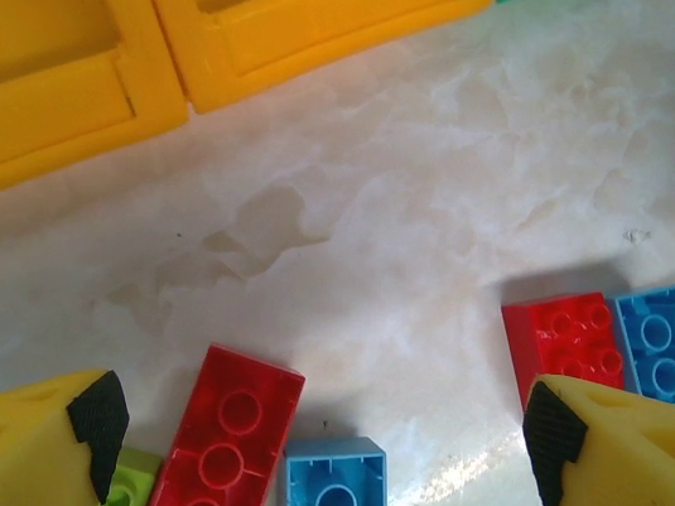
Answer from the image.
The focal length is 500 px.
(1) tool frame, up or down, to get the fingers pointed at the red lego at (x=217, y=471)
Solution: down
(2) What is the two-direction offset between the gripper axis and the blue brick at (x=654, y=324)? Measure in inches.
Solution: right 4.9, then down 1.8
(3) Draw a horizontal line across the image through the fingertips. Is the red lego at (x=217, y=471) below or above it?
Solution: below
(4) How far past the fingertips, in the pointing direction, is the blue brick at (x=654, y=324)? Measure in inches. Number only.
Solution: 3.2
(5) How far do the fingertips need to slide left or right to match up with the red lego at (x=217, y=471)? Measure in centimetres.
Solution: left 3.2
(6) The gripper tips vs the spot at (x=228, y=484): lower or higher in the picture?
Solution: higher
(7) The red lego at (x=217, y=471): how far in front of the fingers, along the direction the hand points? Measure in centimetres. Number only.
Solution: 3.0
